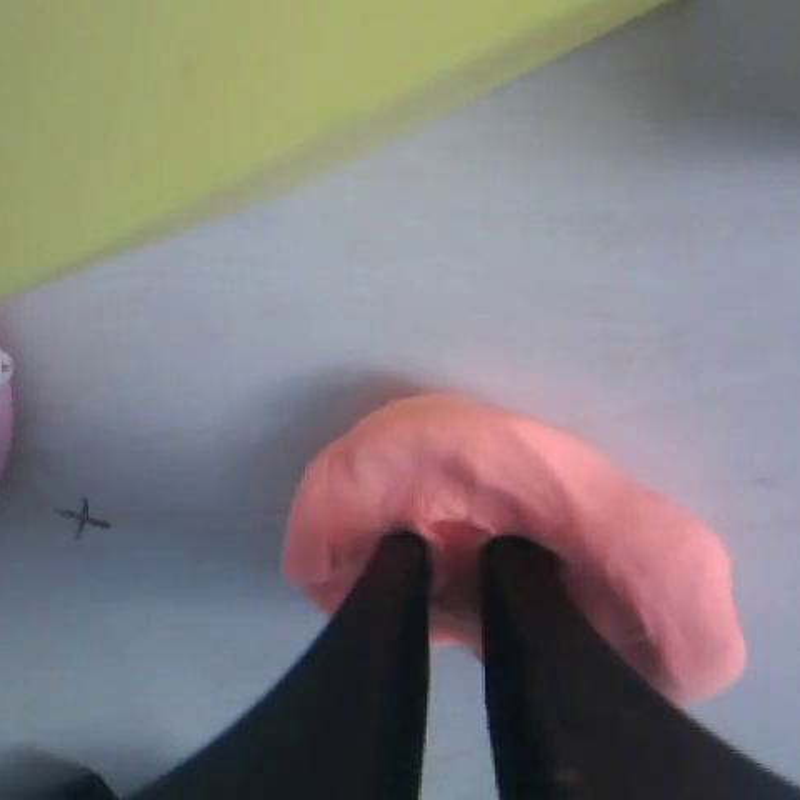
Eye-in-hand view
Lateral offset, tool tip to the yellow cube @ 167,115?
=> 2.2 centimeters left.
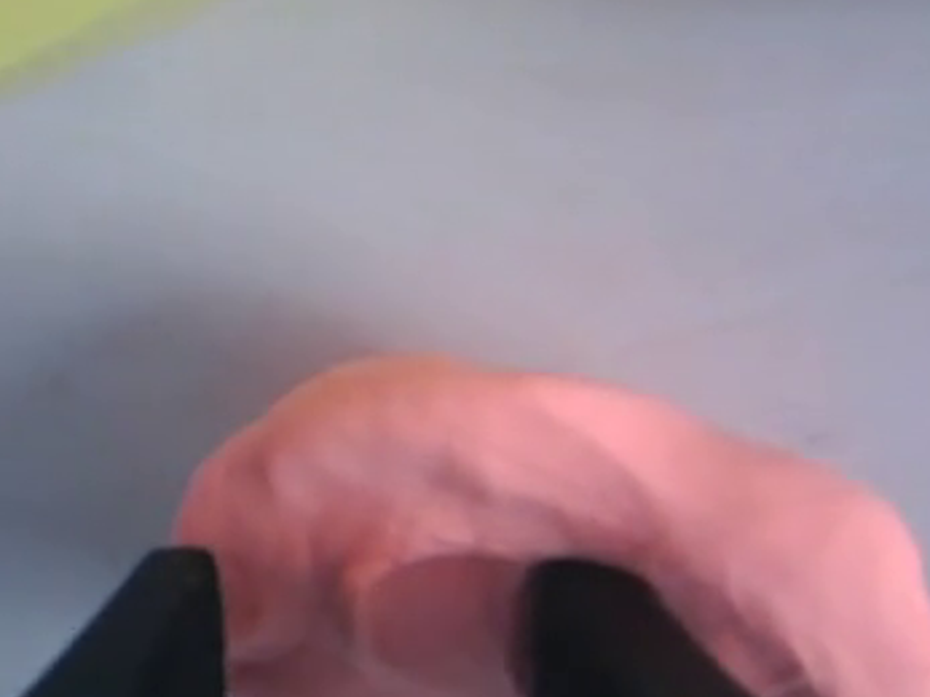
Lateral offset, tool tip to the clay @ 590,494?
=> 1.7 centimeters right.
